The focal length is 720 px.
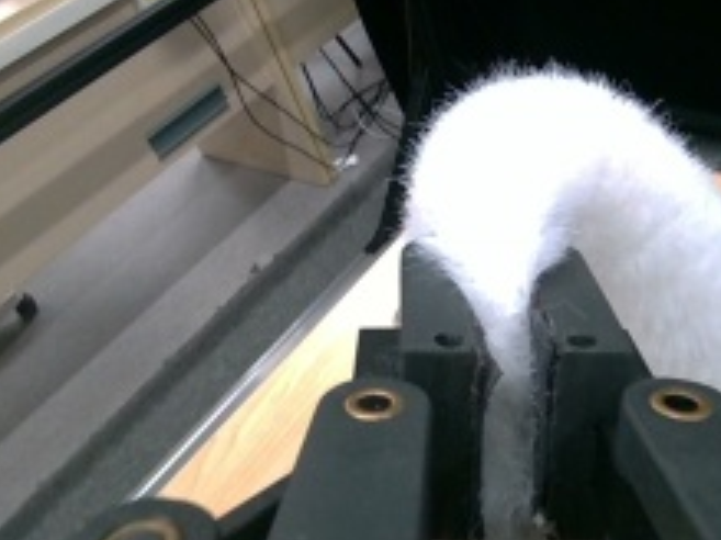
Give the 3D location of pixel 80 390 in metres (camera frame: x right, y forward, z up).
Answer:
(-0.609, 1.615, -0.262)

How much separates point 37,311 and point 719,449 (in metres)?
2.016

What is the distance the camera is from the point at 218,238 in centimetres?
186.2

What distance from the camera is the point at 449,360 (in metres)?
0.078

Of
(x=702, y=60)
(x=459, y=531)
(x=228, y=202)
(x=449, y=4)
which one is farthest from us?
(x=228, y=202)

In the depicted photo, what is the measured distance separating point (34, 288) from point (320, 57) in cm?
113.3

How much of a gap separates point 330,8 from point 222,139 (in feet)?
1.706

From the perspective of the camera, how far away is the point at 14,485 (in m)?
1.470

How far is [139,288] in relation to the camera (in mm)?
1820

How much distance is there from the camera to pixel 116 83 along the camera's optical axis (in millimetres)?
1424

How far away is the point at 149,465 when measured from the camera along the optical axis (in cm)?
140.1

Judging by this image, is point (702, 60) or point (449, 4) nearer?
point (702, 60)

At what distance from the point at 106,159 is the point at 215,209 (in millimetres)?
529

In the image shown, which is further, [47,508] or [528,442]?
[47,508]

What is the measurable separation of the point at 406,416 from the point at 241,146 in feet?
6.595

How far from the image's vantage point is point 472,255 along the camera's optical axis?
0.098 meters

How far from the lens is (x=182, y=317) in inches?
66.23

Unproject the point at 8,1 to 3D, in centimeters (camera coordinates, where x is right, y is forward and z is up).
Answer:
(-64.5, 134.1, 49.4)

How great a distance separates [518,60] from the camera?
1.716 m

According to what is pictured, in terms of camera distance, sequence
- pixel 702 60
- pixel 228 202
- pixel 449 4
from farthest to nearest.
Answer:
1. pixel 228 202
2. pixel 449 4
3. pixel 702 60

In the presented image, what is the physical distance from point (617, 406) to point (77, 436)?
1.592 meters

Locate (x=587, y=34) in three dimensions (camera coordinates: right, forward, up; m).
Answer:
(0.500, 1.526, 0.519)

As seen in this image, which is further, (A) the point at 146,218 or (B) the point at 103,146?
(A) the point at 146,218
